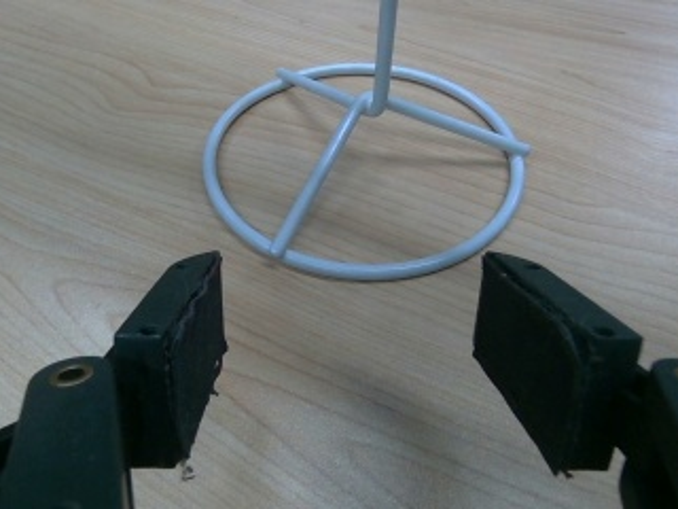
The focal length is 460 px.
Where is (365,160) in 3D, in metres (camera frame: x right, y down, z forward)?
(0.011, -0.041, 0.202)

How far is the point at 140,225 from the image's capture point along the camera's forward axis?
177 mm

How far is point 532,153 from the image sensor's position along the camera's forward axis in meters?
0.206

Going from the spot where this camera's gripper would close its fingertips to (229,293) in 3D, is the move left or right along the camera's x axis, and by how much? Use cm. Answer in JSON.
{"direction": "left", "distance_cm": 4.0}

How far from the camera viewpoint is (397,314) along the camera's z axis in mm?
154

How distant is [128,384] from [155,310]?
0.012 m

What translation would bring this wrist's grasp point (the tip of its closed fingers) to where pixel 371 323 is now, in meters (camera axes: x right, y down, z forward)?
(0.009, 0.016, 0.040)

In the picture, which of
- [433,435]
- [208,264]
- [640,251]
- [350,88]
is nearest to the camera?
[208,264]

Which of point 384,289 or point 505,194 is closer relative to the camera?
point 384,289

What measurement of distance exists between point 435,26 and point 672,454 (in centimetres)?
27.4

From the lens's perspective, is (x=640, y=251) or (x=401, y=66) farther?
(x=401, y=66)

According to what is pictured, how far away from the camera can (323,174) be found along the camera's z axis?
170 mm

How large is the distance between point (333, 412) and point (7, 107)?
229 millimetres

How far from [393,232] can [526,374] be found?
97 millimetres

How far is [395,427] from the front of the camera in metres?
0.132

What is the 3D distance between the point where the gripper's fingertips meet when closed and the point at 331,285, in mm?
49

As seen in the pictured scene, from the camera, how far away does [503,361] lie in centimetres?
9.4

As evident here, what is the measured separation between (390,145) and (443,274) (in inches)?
2.83

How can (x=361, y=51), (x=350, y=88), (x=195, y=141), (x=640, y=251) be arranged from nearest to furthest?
(x=640, y=251), (x=195, y=141), (x=350, y=88), (x=361, y=51)

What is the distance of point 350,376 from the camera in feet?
0.462

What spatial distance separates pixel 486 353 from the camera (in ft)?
0.330

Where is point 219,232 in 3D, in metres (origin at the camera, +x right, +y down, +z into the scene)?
(-0.046, -0.009, 0.176)

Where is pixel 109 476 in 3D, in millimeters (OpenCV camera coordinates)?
(-24, 23, 47)

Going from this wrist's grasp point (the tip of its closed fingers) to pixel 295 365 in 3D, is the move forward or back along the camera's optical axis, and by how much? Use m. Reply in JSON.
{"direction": "forward", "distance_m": 0.030}

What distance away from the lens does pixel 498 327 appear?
9.5 centimetres

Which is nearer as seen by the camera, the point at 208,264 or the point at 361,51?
the point at 208,264
